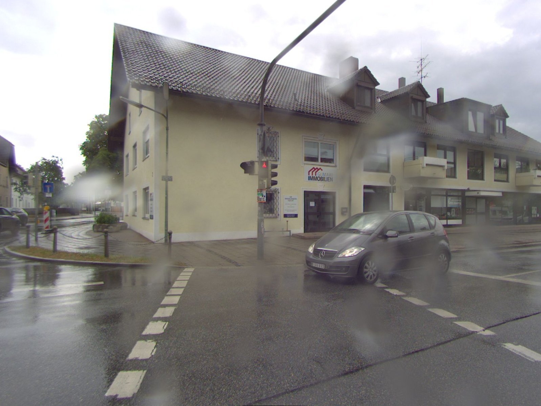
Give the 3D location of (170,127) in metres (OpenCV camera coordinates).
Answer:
(-4.26, -3.10, 14.21)

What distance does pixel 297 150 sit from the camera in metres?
17.3

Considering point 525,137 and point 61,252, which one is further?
point 525,137

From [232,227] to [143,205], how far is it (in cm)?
483

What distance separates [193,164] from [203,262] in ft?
13.9

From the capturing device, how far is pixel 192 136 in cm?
1467

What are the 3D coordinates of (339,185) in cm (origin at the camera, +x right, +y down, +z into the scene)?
(388, -96, 1870)

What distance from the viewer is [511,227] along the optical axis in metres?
24.7

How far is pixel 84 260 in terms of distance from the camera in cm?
997

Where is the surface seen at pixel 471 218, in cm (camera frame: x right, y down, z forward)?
(1498, 108, 2471)

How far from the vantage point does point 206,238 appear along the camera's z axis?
1486cm

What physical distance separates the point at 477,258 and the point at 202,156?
36.2 ft

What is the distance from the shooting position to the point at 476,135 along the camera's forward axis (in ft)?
77.1

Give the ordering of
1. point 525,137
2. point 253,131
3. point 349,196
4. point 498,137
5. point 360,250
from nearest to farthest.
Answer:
point 360,250
point 253,131
point 349,196
point 498,137
point 525,137

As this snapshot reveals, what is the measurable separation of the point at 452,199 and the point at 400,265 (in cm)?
1935

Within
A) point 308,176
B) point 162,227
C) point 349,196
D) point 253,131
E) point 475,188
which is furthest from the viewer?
point 475,188

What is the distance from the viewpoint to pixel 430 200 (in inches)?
904

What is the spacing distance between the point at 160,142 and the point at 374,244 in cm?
1015

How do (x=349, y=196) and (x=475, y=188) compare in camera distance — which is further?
(x=475, y=188)

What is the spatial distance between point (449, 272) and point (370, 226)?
2544 millimetres

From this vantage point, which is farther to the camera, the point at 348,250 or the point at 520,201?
the point at 520,201

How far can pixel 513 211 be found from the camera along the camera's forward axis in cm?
3307

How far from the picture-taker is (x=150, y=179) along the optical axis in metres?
14.3
